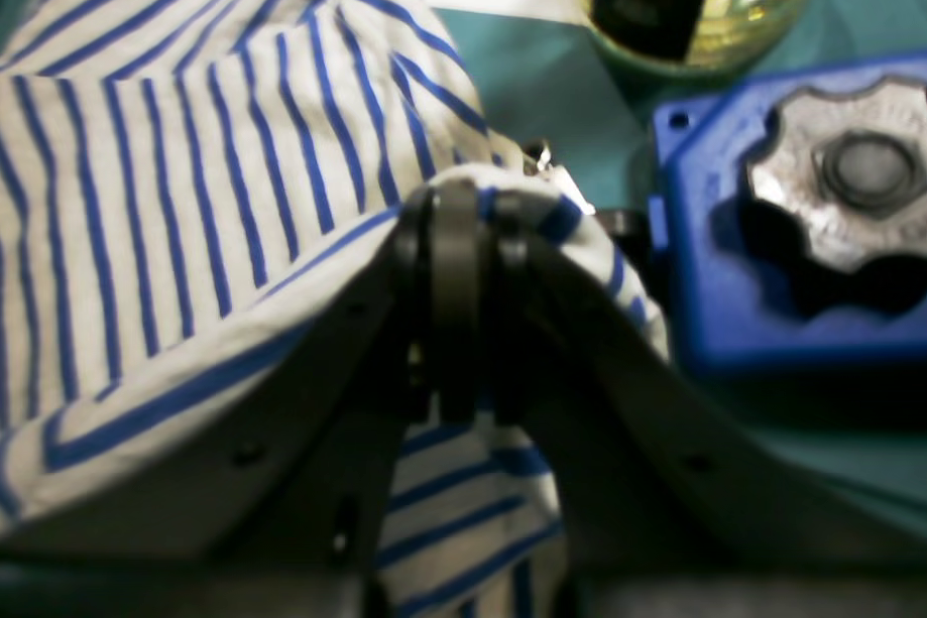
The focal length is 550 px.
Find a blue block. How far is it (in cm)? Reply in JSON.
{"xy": [866, 205], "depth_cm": 15.0}
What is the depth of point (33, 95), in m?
0.27
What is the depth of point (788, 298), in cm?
16.5
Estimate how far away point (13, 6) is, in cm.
31.4
